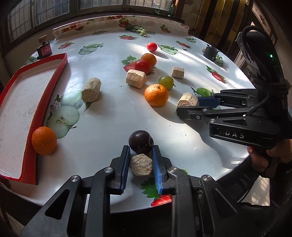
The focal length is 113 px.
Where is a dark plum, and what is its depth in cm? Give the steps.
Location: (141, 142)
Opposite edges: (128, 140), (153, 145)
Apparent size = sqrt((153 - 128)**2 + (145 - 140)**2) = 25 px
Actual size ~ 2.7 cm
Distance = focal length * actual size / apparent size = 113 * 2.7 / 25 = 12.2 cm
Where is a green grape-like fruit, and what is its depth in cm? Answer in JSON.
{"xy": [166, 82], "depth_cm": 18.5}
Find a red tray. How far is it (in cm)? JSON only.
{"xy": [60, 72], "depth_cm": 18.7}
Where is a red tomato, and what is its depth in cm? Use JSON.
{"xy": [142, 66], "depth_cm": 20.1}
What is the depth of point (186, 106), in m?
0.144
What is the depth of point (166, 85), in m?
0.186
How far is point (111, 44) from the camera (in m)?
0.311
